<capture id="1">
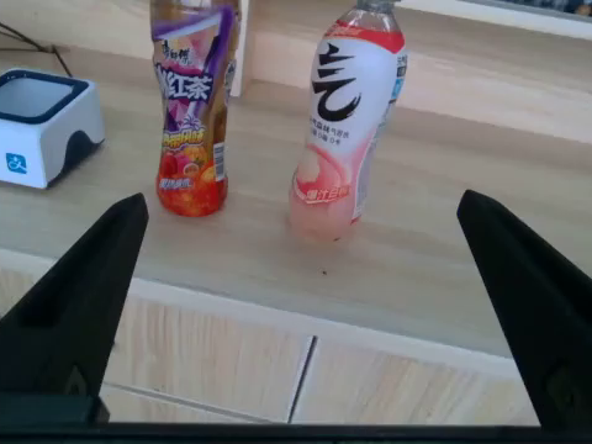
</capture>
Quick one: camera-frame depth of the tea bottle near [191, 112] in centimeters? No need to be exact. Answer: 30cm
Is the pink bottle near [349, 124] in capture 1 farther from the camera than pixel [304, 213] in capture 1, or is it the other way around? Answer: pixel [304, 213] in capture 1
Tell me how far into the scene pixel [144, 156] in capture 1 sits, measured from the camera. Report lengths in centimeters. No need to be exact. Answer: 44cm
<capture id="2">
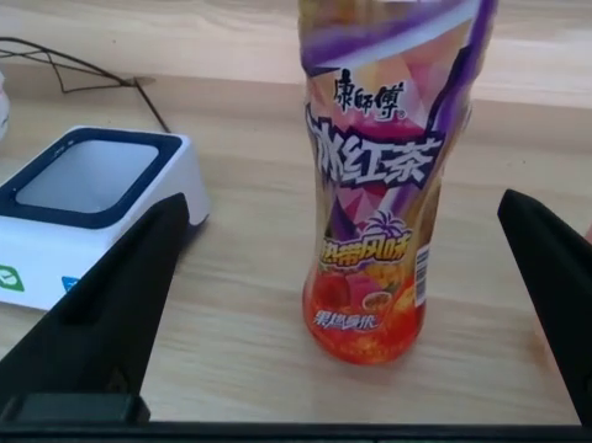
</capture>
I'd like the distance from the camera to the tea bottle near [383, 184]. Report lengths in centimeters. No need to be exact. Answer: 14cm
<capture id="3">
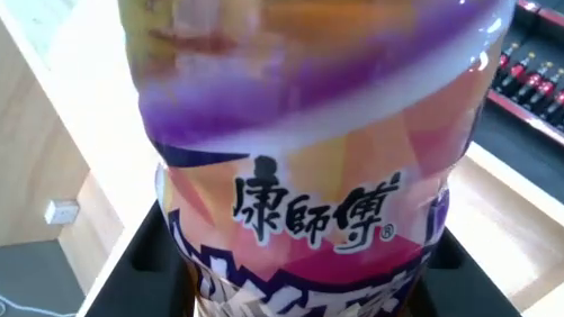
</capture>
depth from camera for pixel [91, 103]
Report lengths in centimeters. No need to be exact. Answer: 36cm
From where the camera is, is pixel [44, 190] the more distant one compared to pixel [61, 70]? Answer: yes
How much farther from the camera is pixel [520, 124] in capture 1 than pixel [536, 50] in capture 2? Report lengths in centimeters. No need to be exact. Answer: 21cm
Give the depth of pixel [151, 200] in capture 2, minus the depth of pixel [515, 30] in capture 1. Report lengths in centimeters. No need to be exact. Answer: -35cm
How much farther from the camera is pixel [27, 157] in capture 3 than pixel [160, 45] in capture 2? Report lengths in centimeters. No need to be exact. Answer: 43cm
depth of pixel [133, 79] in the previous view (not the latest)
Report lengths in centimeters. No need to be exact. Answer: 61cm
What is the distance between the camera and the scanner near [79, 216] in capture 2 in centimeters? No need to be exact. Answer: 22cm
